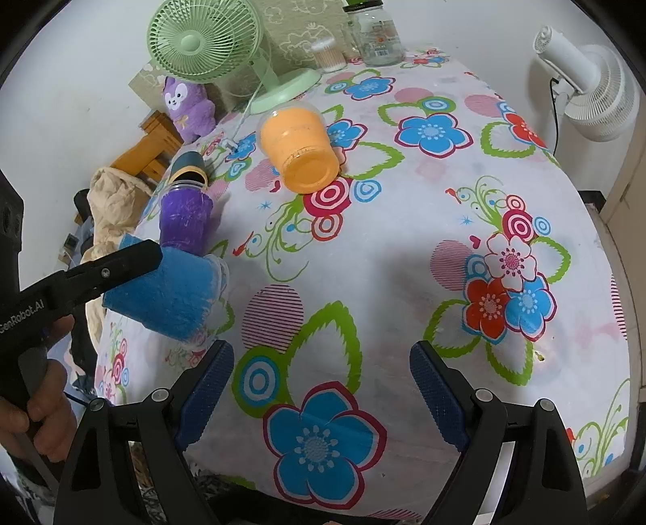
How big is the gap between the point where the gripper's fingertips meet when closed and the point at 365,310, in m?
0.046

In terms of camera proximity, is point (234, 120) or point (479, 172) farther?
point (234, 120)

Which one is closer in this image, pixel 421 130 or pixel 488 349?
pixel 488 349

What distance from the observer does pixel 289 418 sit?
15.0cm

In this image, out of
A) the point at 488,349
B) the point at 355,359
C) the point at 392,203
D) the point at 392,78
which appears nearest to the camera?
the point at 488,349

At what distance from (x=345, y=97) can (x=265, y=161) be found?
165 mm

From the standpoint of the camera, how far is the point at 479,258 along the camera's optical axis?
0.468ft

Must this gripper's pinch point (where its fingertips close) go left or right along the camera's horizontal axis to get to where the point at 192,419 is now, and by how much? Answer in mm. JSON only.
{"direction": "left", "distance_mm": 45}

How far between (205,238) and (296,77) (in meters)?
0.390

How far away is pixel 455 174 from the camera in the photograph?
176 mm

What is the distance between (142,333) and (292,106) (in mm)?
332

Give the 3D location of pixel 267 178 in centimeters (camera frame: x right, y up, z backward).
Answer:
(-6.5, 11.7, -27.8)

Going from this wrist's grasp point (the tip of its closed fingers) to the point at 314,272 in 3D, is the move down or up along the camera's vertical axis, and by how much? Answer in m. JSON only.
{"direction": "up", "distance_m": 0.039}

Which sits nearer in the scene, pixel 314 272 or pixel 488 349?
pixel 488 349

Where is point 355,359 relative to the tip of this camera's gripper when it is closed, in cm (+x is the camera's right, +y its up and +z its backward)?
(2.1, -1.7, -2.2)

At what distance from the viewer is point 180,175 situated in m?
0.304

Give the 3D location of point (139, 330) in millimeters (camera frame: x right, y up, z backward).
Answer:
(-252, -76, -273)

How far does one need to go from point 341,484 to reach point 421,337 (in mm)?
109

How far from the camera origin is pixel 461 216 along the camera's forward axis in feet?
0.525

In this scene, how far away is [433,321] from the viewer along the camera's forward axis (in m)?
0.141

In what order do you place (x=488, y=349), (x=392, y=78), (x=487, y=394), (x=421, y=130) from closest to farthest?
(x=487, y=394) < (x=488, y=349) < (x=421, y=130) < (x=392, y=78)

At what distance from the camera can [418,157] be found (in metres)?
0.199

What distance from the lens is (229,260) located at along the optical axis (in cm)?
24.2

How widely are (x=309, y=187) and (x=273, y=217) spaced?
47mm

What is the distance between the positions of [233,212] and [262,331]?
0.524ft

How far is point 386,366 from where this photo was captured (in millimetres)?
141

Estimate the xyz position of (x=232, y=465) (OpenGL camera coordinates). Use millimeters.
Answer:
(-70, -152, -147)
